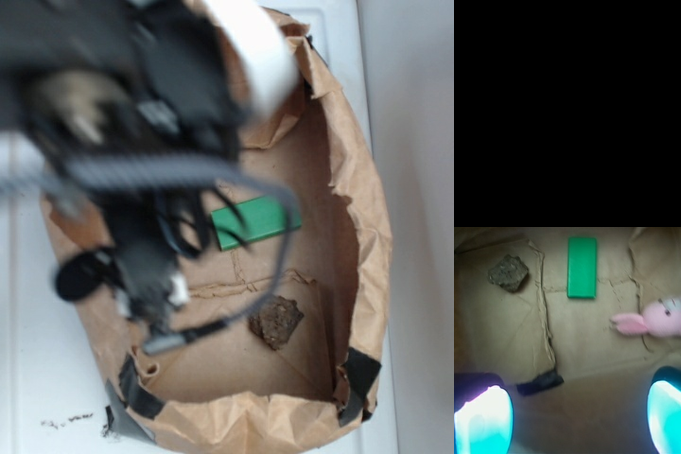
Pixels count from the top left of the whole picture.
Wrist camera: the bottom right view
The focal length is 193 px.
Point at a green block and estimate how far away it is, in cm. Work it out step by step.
Location: (581, 267)
Opposite edges: (581, 298), (582, 237)
Size in pixels = √((582 − 581)² + (298 − 237)²) = 61 px
Actual size ≈ 6.5 cm
Distance from the camera = focal length × actual size / size in pixels = 193 × 6.5 / 61 = 20.6 cm
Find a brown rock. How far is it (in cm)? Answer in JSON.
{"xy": [508, 273], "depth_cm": 19.5}
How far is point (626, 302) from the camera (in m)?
0.206
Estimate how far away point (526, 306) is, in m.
0.207
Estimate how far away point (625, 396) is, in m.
0.202
